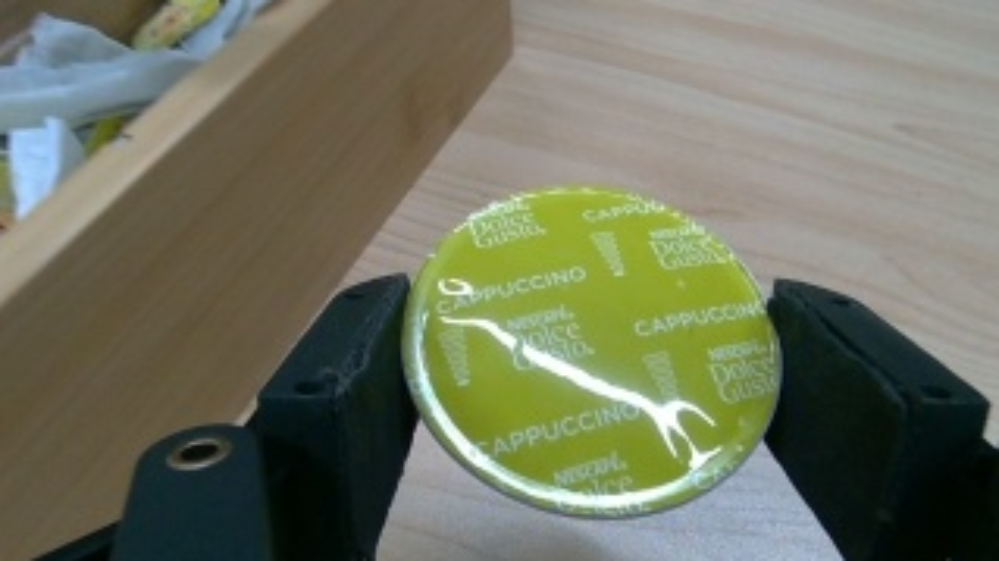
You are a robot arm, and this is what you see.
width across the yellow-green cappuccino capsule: 46 mm
